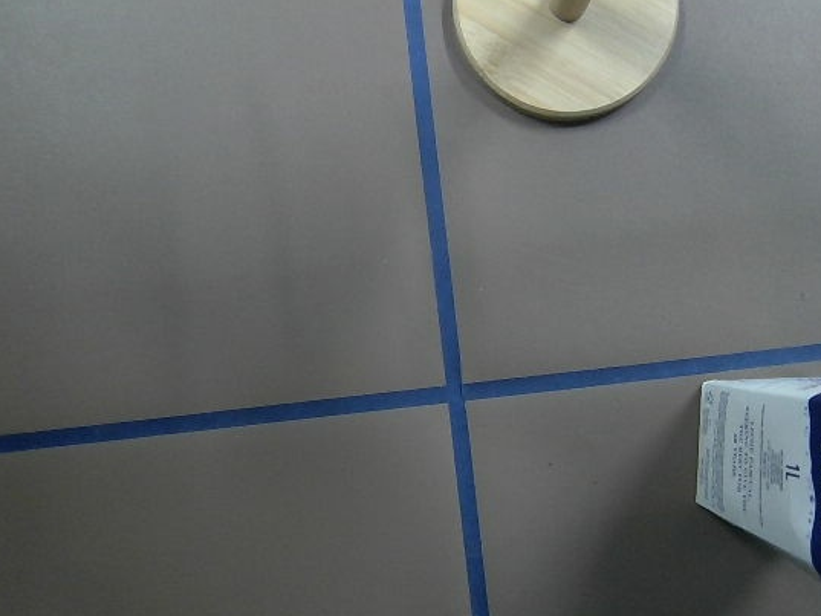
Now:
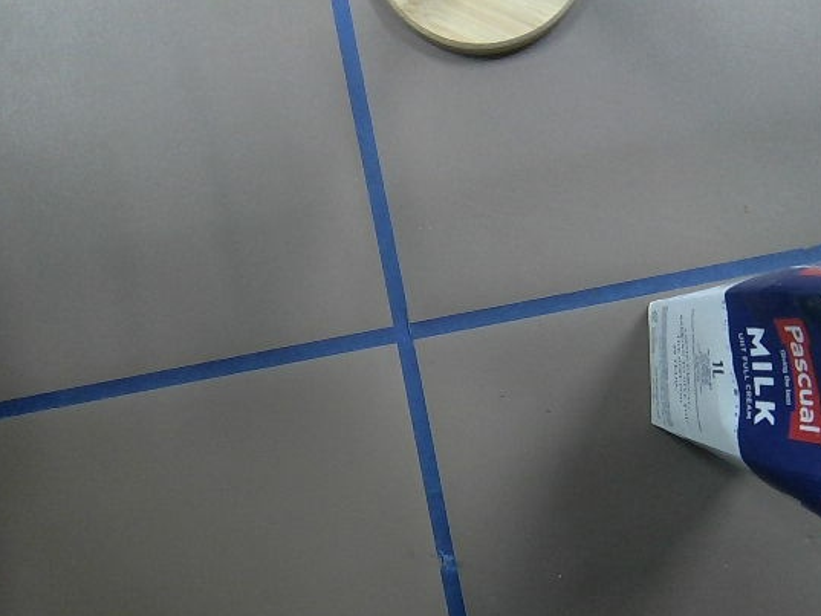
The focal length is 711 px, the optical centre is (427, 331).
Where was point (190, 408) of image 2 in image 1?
[230, 454]
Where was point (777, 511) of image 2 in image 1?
[810, 597]
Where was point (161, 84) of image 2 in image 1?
[227, 120]
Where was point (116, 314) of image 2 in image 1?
[162, 351]
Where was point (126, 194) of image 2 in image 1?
[181, 229]
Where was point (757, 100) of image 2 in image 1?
out of view
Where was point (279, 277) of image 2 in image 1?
[333, 327]
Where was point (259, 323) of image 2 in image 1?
[309, 372]
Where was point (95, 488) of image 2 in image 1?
[124, 529]
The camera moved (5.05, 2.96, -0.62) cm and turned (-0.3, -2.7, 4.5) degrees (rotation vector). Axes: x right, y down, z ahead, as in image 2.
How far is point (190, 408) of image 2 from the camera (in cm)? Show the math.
In image 1: (230, 454)
Lens distortion: small
Corrected for the turn = (230, 454) rotated by (0.3, 2.7, -4.5) degrees = (276, 462)
Disparity in x = 276 - 190 = 86 px
Pixels from centre = 276 - 427 = -151 px
Depth = (focal length · move right - pixels from centre · move ahead) / disparity = (711 · 5.05 - (-151) · (-0.62)) / 86 = (3590.55 - 93.62) / 86 = 3496.93 / 86 = 40.7 cm
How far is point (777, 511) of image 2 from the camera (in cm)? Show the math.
In image 1: (810, 597)
Lens distortion: small
Corrected for the turn = (810, 597) rotated by (0.3, 2.7, -4.5) degrees = (874, 567)
Disparity in x = 874 - 777 = 97 px
Pixels from centre = 874 - 427 = 447 px
Depth = (focal length · move right - pixels from centre · move ahead) / disparity = (711 · 5.05 - 447 · (-0.62)) / 97 = (3590.55 - (-277.14)) / 97 = 3867.69 / 97 = 39.9 cm
